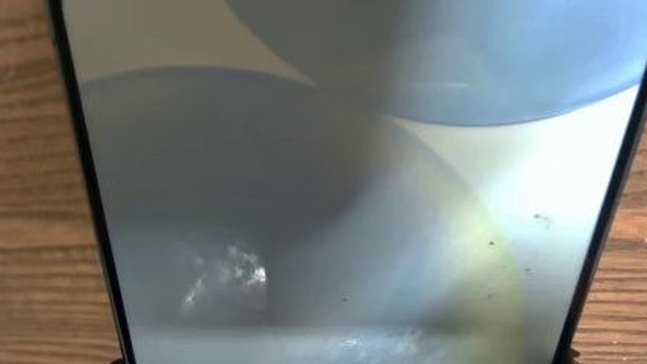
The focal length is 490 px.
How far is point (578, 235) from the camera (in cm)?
7.0
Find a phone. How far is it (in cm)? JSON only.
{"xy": [359, 102], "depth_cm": 6.1}
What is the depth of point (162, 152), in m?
0.06
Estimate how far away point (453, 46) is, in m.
0.06
